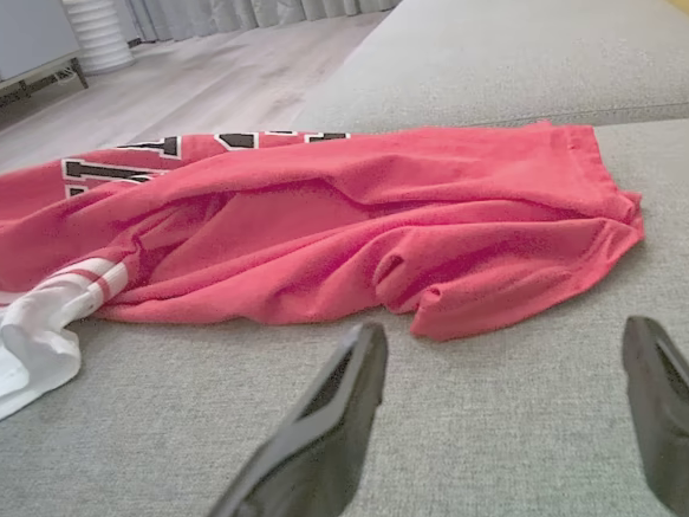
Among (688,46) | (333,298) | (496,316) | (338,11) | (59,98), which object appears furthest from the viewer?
(338,11)

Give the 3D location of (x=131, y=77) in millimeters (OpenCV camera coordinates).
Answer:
(-984, -861, 3175)

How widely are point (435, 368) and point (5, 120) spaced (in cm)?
303.9

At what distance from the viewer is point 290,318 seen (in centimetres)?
25.9

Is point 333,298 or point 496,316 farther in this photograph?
point 333,298

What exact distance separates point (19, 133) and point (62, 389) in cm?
262.1

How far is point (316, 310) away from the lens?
0.253 metres

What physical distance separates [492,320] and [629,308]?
5.5 centimetres

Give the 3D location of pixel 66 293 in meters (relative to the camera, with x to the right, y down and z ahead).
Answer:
(-0.118, 0.016, 0.291)

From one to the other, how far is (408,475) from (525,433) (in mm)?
40

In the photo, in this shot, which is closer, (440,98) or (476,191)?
(476,191)

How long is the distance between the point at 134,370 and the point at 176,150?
0.140 meters

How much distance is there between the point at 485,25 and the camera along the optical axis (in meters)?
0.828

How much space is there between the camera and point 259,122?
2.024 metres

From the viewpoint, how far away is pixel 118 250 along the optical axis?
309 mm

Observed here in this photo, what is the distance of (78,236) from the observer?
0.319 metres

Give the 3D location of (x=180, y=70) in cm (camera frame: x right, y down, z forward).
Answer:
(-74.3, -88.0, 307.1)

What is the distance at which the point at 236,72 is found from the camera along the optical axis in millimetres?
2794

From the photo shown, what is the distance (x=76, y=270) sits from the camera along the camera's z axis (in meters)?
0.302

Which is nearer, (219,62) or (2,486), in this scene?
(2,486)

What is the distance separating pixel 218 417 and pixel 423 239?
10.1 centimetres

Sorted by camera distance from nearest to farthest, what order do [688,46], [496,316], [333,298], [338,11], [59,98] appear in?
[496,316] < [333,298] < [688,46] < [59,98] < [338,11]

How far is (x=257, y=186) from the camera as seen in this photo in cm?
29.0
